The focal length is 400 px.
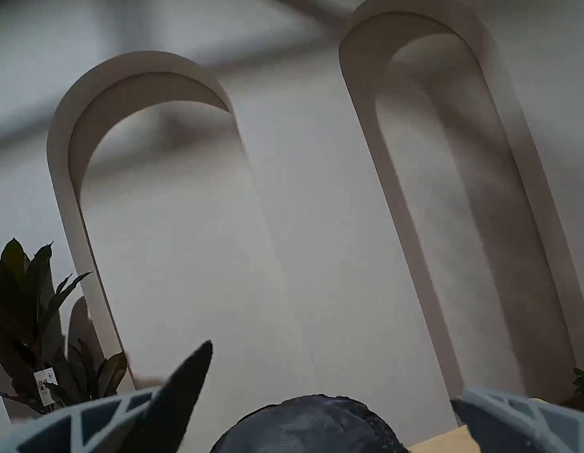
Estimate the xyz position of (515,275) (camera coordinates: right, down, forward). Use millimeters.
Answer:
(1104, 226, 1823)

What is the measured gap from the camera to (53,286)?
1534mm

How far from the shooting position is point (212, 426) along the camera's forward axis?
1.668 meters

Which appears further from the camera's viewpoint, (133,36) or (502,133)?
(502,133)

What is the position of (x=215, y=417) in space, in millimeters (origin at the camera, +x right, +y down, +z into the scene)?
(-353, 841, 1674)

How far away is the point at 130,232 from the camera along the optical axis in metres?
1.782

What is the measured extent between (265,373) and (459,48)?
6.224 ft

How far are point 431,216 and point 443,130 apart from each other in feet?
1.459

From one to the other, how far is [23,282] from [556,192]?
7.247 feet

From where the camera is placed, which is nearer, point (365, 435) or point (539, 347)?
point (365, 435)

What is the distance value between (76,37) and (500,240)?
216.8 cm

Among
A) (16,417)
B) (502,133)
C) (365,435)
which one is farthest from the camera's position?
(502,133)

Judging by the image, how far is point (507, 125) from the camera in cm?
189.0

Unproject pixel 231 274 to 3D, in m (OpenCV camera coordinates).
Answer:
(-0.276, 0.206, 1.771)

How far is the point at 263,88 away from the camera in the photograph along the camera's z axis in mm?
1703

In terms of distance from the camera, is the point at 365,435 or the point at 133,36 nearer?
the point at 365,435

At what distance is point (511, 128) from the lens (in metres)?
1.857

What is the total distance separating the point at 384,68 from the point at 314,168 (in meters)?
0.714

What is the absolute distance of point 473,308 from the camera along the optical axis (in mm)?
1790

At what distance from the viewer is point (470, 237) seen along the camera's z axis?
184.3cm

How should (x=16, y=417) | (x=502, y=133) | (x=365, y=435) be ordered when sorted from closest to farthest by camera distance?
1. (x=365, y=435)
2. (x=16, y=417)
3. (x=502, y=133)

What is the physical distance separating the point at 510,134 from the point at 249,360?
5.486 feet

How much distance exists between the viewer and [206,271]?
1769 mm
